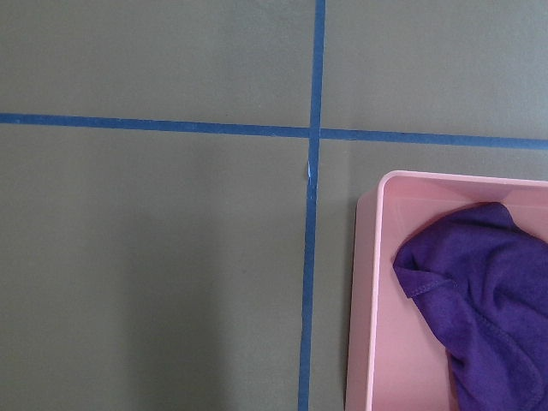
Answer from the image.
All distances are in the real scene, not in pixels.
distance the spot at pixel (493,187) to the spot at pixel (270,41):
0.244m
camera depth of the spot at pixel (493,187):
0.308m
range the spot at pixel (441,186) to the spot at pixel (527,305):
0.160m
